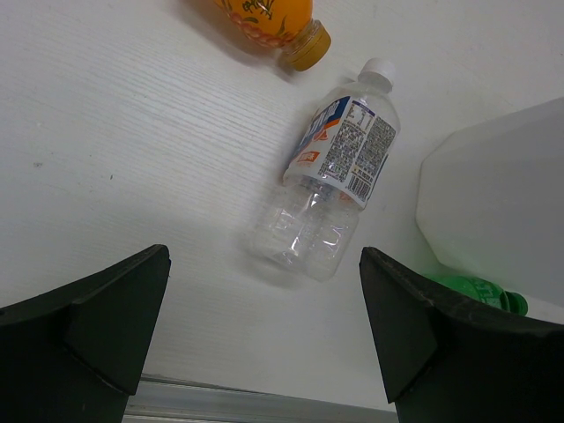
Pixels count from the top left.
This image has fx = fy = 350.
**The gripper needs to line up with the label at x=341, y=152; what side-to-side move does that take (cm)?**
Right 5.4 centimeters.

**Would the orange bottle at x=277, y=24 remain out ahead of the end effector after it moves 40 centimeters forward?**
Nope.

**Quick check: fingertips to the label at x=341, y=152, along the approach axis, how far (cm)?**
About 12.0 centimeters.

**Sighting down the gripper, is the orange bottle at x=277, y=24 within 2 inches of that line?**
Yep.

